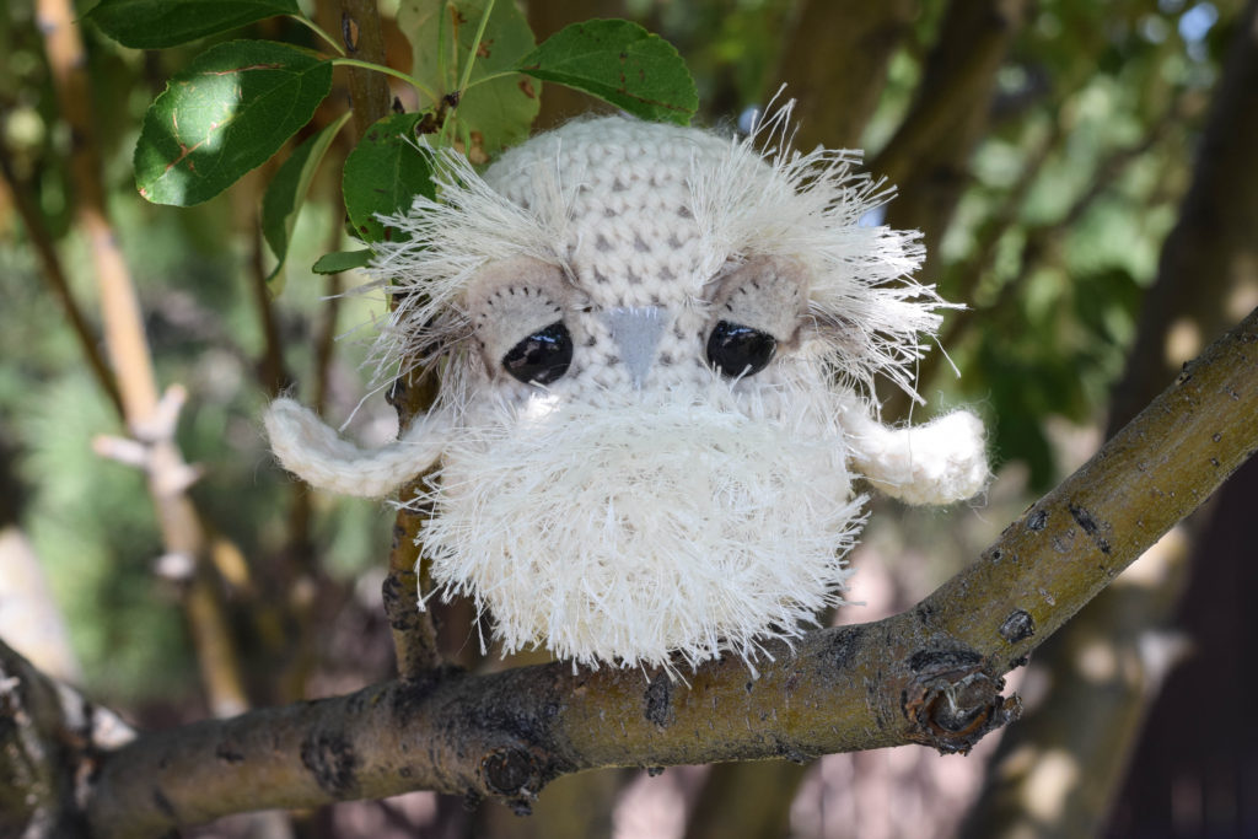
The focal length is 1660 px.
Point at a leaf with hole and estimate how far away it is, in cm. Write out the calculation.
Position in the image: (225, 118)
Edge pixels: (138, 184), (313, 53)
Size in pixels = sqrt((313 - 138)^2 + (184 - 53)^2) = 219 px
Actual size: about 3.5 cm
Distance = focal length * actual size / size in pixels = 1660 * 3.5 / 219 = 26.5 cm
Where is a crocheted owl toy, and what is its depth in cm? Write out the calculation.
Position in the image: (648, 387)
Edge pixels: (275, 448), (935, 327)
Size in pixels = sqrt((935 - 275)^2 + (448 - 327)^2) = 671 px
Actual size: about 11.0 cm
Distance = focal length * actual size / size in pixels = 1660 * 11.0 / 671 = 27.2 cm
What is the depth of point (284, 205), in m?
0.30
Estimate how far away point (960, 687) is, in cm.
24.6
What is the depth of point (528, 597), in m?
0.27
